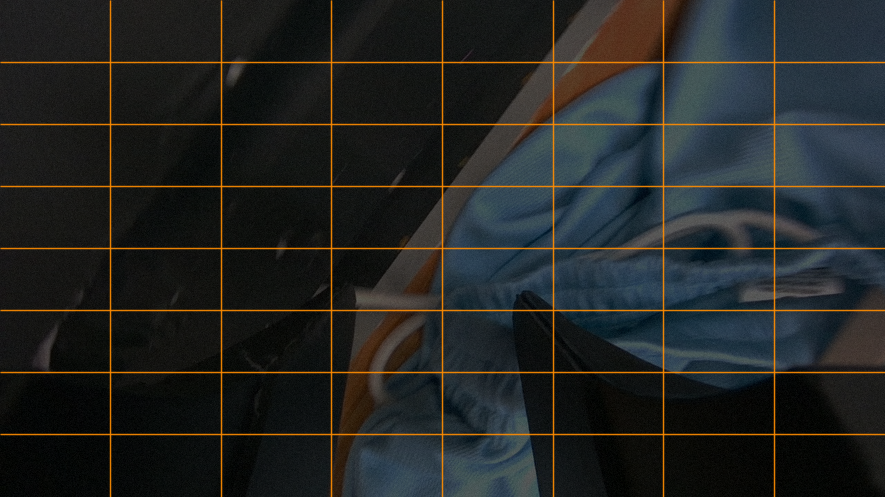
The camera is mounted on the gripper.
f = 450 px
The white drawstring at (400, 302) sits 0.03m from the gripper's fingertips.
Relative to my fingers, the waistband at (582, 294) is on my right.
